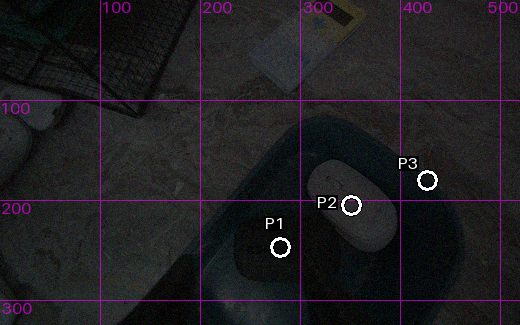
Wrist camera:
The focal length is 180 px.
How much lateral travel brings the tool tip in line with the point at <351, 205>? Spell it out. ten centimetres to the right
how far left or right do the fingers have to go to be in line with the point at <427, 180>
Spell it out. fifteen centimetres to the right
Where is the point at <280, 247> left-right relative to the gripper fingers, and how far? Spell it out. three centimetres to the right
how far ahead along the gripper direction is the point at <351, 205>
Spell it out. nine centimetres
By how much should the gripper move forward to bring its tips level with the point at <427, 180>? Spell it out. seven centimetres
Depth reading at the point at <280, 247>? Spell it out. eighteen centimetres
